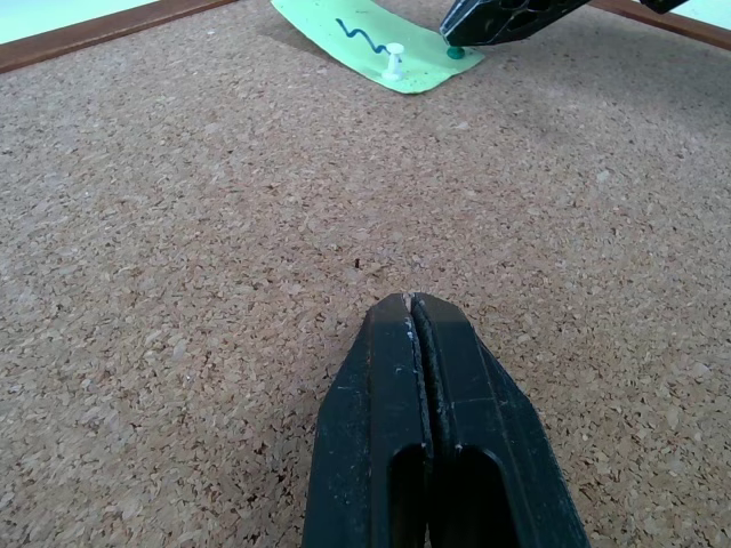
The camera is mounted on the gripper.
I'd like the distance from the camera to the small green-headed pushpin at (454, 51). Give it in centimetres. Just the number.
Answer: 19.2
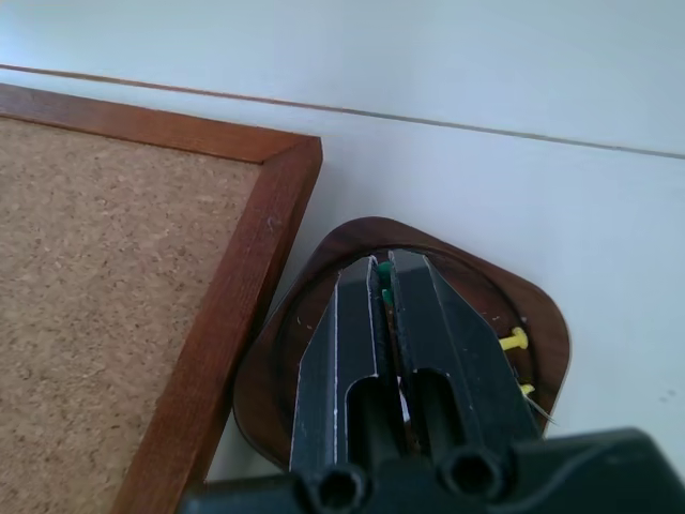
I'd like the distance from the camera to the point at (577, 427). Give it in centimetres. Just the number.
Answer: 12.4
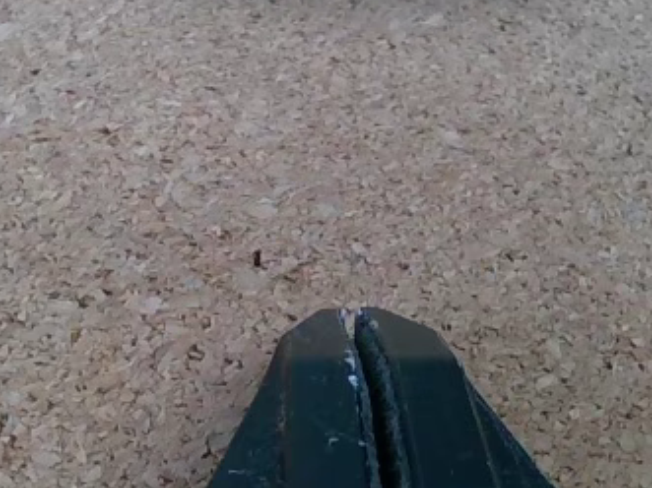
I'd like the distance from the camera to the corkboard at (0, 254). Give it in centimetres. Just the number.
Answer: 11.4
